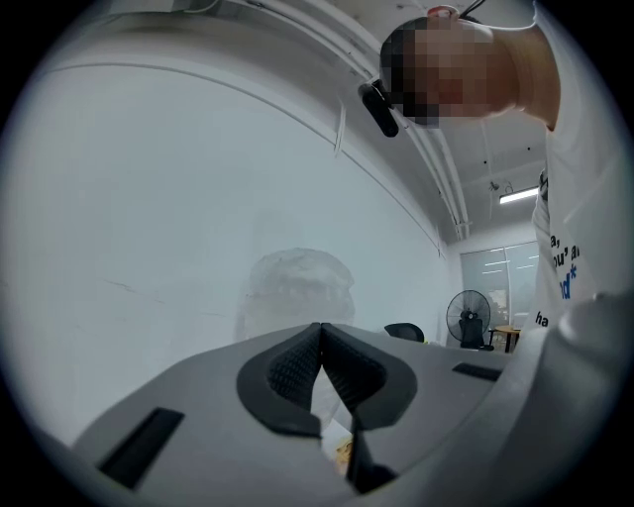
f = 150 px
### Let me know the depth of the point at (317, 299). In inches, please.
The point at (317, 299) sits about 10.5 in away.

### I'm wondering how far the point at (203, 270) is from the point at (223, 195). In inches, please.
Straight line: 9.2 in.

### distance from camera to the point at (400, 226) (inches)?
I'd estimate 44.7 in.

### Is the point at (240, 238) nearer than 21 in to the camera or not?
yes

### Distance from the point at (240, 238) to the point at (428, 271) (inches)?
They're about 73.8 in apart.

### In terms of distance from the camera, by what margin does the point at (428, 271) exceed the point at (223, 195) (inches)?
About 43.0 in.

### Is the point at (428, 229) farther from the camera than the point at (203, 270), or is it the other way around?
It would be the point at (428, 229).

